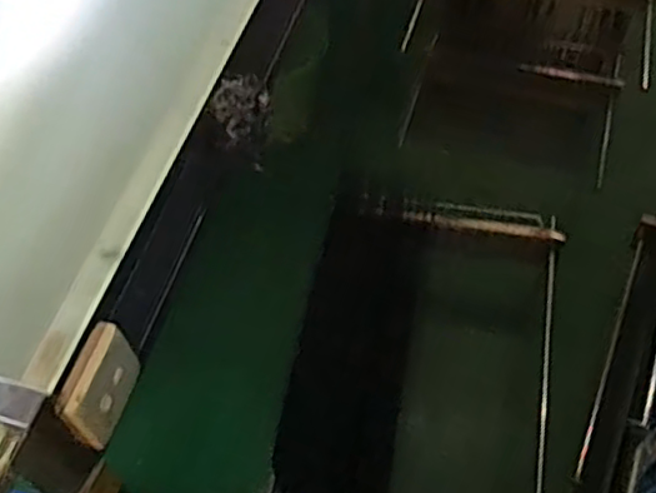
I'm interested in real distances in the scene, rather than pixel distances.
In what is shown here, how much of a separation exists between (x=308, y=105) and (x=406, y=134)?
206 millimetres

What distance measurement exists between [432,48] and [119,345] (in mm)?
1045

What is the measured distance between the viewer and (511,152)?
4.856 ft

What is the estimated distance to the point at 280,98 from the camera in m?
1.498

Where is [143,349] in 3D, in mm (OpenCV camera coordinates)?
(-183, 102, 743)

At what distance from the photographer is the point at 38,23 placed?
3.906 feet

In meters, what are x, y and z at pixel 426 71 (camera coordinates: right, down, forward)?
(0.196, -0.347, 1.504)

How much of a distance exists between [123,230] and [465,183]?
0.939 metres

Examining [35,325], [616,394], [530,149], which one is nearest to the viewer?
[35,325]

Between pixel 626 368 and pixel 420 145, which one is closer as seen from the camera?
pixel 626 368

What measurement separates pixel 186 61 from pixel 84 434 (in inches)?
15.59

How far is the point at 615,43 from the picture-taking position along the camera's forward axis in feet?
4.750

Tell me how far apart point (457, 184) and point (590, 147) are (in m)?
0.254

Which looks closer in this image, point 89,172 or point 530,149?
point 89,172

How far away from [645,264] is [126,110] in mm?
914

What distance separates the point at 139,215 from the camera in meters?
0.675

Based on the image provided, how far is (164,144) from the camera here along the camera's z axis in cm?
71.6

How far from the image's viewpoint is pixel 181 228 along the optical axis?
75.7cm

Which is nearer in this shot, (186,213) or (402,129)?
(186,213)

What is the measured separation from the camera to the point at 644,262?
1.278 m

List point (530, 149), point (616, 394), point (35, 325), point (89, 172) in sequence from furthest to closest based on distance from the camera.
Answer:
point (530, 149), point (616, 394), point (89, 172), point (35, 325)

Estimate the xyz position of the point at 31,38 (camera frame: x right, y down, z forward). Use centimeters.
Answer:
(-46.8, -32.9, 118.2)

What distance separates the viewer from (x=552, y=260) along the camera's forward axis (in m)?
1.287
